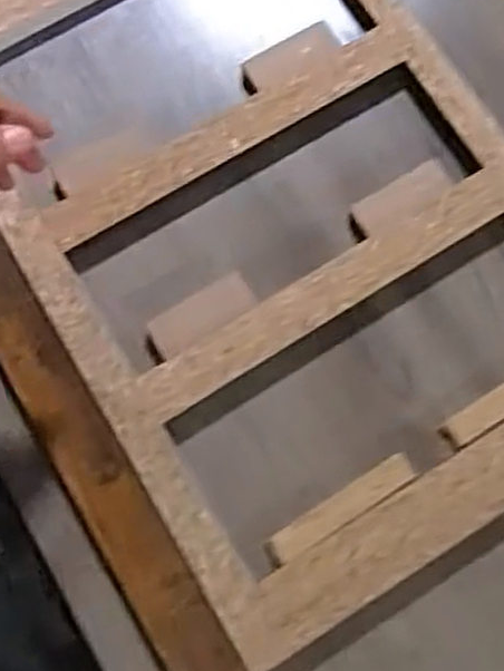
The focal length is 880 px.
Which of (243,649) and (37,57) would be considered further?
(37,57)

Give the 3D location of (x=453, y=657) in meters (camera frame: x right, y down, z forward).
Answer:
(0.139, 0.220, 0.624)

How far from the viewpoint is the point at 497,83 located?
74.9cm

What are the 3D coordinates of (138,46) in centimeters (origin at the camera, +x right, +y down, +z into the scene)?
(-9.5, -24.2, 72.0)

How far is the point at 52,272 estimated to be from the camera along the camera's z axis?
66.5cm

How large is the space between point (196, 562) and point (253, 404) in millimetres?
119

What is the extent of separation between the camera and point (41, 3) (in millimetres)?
705

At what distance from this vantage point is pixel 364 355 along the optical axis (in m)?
0.67

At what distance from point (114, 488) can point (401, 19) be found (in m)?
0.43

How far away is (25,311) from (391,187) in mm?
294

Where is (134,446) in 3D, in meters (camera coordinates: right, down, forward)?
(-0.083, 0.078, 0.635)

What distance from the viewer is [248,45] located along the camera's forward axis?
72.1 cm

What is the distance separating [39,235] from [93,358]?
0.10 metres

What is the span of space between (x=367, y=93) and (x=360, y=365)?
21.7 centimetres

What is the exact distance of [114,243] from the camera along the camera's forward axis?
67.3 cm

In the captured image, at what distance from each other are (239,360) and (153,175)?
160 millimetres

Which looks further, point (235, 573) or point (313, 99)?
point (313, 99)

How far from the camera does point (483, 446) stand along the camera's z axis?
0.63 meters

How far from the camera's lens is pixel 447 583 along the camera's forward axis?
638 millimetres

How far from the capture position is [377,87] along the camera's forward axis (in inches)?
27.00

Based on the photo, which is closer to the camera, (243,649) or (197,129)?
(243,649)
